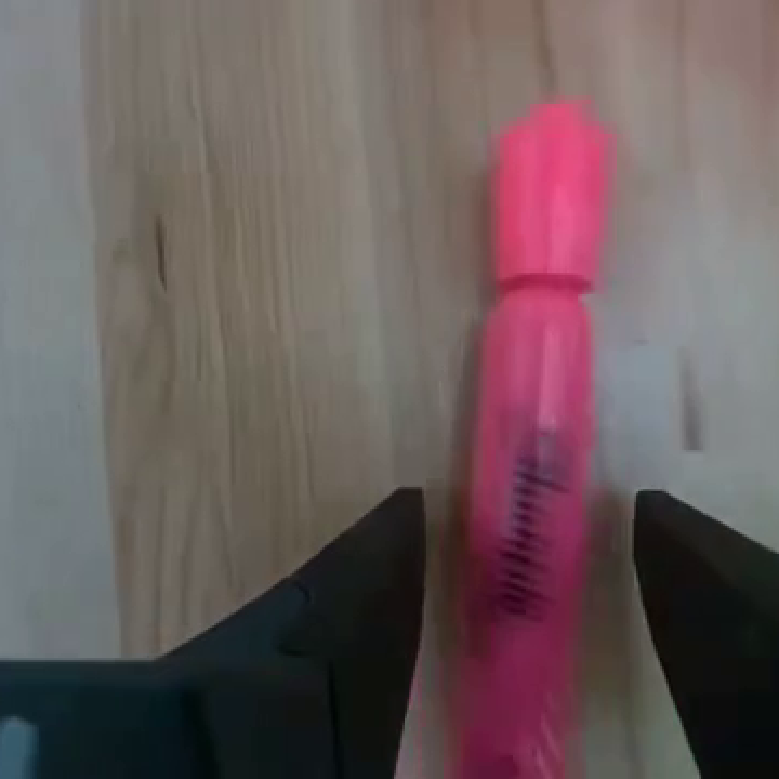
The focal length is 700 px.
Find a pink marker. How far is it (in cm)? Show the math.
Pixel: (526, 433)
Endpoints: (472, 437), (590, 445)
Size in the image = sqrt((590 - 472)**2 + (445 - 437)**2) = 118 px
Physical size ~ 1.7 cm
Distance = focal length * physical size / size in the image = 700 * 1.7 / 118 = 10.1 cm
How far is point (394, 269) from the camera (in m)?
0.114
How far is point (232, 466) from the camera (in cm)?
10.8
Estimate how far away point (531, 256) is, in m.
0.107
